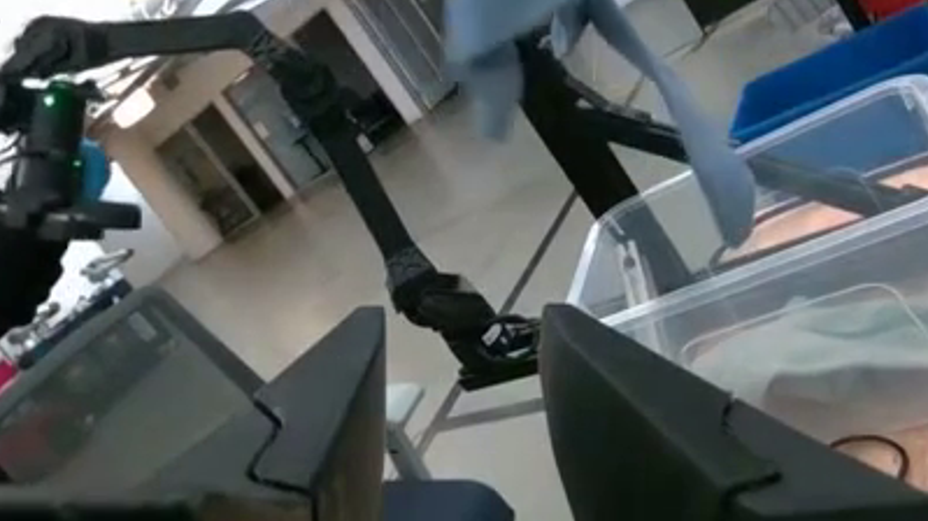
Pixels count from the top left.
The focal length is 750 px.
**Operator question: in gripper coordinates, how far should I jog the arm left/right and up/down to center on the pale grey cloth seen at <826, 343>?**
25.4 centimetres to the right, 17.8 centimetres down

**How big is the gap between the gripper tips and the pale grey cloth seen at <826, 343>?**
42.8 centimetres

